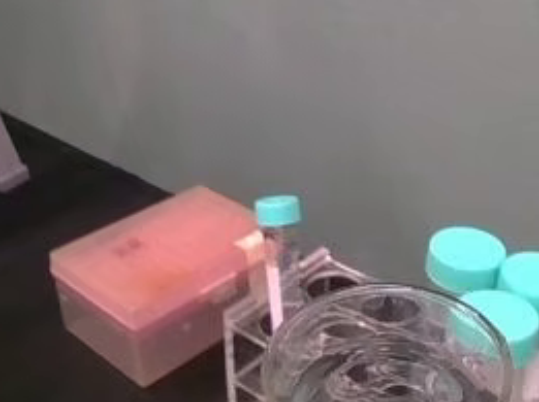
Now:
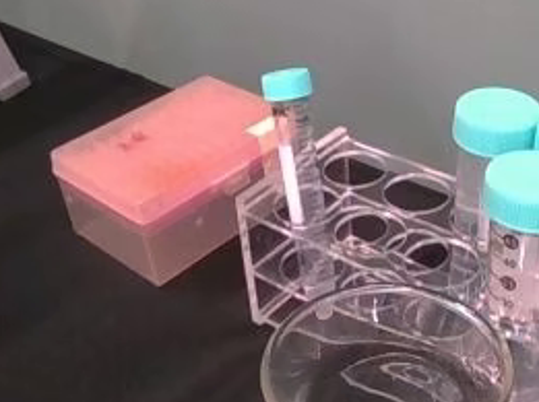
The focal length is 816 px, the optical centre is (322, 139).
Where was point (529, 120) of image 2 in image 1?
[494, 261]
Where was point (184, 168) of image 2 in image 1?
[177, 276]
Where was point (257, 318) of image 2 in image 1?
out of view
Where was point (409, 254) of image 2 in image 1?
hidden
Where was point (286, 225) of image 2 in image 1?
[269, 339]
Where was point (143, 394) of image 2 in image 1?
out of view
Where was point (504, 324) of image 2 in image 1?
out of view
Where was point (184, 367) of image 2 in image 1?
out of view
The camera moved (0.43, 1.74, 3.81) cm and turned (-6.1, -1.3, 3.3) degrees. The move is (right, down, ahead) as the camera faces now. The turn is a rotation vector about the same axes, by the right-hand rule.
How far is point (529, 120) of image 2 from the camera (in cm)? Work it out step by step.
Same point in image 1: (494, 261)
Lens distortion: small
Corrected for the turn = (494, 261) rotated by (6.1, 1.3, -3.3) degrees = (516, 163)
Parallax in y = 163 - 120 = 43 px
Pixels from centre = 163 - 139 = 24 px
Depth = (focal length * move down - pixels from centre * move ahead) / parallax = (816 * 1.74 - 24 * 3.81) / 43 = (1419.84 - 91.44) / 43 = 1328.4 / 43 = 30.9 cm
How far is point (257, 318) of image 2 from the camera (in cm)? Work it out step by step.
Same point in image 1: out of view, so can't triangulate
Estimated depth ≈ 39.7 cm
